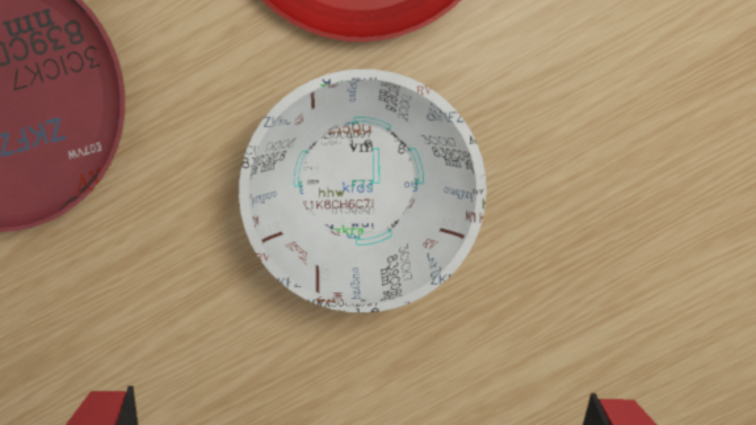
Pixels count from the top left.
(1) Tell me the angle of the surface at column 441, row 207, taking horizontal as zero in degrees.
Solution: 59
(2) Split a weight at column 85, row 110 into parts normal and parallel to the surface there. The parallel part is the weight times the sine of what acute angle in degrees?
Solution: 0
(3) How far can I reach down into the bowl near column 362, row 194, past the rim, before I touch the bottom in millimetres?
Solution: 46
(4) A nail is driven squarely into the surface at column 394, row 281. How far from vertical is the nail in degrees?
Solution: 65
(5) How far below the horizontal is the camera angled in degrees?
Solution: 78
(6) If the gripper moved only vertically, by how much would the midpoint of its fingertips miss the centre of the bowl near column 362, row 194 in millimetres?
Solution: 13
